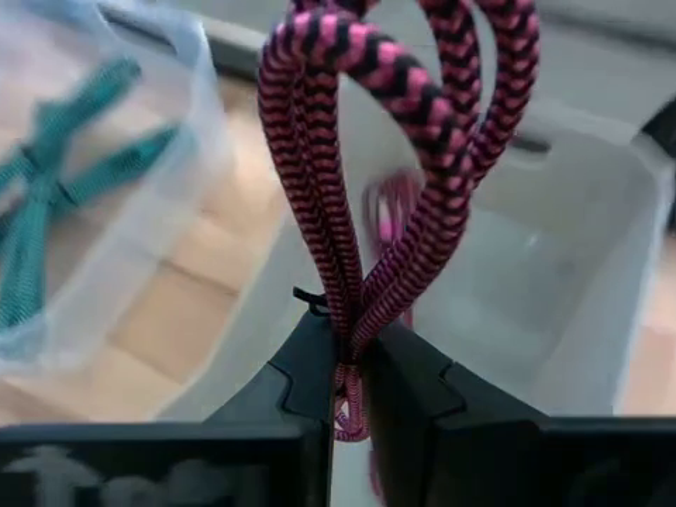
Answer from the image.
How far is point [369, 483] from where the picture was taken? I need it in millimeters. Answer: That's 214 millimeters.
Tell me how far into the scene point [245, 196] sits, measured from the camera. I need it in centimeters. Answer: 27.2 centimeters.
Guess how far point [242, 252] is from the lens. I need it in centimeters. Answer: Maybe 26.0 centimeters.
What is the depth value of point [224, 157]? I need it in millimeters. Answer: I'd say 283 millimeters.
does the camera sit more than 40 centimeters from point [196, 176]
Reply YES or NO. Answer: NO.
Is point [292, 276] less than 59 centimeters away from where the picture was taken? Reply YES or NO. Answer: YES.
